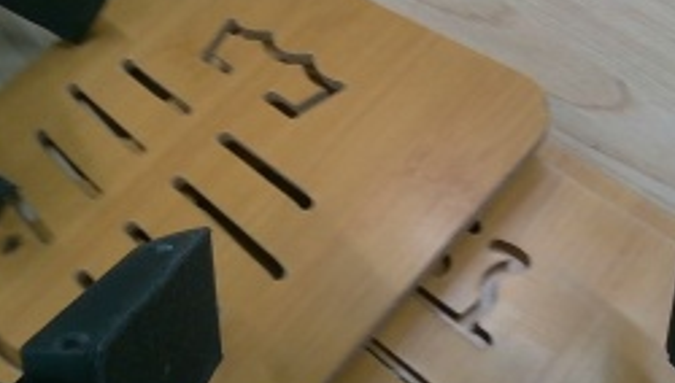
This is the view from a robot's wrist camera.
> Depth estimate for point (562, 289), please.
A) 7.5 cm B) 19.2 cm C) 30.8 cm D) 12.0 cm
D)
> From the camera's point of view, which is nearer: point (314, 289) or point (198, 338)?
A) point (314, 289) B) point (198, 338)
B)
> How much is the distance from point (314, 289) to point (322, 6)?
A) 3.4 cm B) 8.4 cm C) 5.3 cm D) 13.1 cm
B)
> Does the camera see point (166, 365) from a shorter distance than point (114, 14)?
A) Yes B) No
A)
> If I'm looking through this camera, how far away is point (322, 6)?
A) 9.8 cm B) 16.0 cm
B)
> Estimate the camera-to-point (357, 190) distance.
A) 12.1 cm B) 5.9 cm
A)
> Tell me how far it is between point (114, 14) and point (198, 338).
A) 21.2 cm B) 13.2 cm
B)
